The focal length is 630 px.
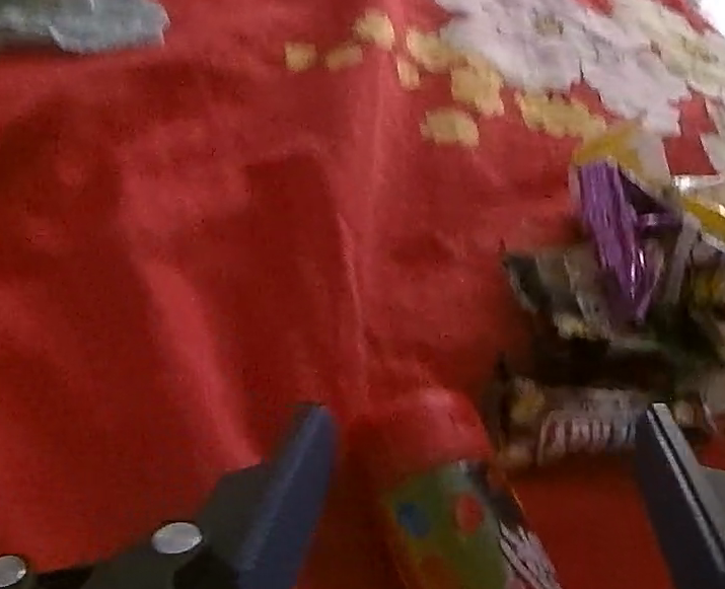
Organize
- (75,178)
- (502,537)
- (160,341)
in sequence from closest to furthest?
(502,537) < (160,341) < (75,178)

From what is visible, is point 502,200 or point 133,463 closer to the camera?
point 133,463

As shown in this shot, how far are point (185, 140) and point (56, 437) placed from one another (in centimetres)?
9.5

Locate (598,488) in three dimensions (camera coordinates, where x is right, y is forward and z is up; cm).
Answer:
(6.0, 14.8, -5.1)

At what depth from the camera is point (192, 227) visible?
0.508 ft

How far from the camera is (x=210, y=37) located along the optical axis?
0.21 meters

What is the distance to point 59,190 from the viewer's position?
15.5 centimetres

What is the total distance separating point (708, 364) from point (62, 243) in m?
0.20

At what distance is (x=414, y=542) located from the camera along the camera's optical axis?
0.11 meters

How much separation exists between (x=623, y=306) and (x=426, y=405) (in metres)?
0.08

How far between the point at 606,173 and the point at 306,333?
0.10 meters

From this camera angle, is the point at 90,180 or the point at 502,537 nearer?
the point at 502,537

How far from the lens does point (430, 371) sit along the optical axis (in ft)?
0.51

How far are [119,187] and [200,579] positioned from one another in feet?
0.38

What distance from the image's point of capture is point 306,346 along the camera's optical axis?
147 millimetres

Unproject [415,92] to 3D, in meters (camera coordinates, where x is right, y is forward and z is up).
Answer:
(0.019, 0.229, 0.077)

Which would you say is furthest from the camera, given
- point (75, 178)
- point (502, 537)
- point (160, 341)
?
point (75, 178)

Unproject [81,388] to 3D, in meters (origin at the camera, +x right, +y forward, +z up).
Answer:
(-0.062, 0.126, -0.021)

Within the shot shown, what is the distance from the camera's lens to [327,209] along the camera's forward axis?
0.17 m

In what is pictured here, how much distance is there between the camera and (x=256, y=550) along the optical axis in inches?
3.05

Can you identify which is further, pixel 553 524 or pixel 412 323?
pixel 412 323

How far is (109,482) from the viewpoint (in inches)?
4.57

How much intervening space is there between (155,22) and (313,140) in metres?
0.09
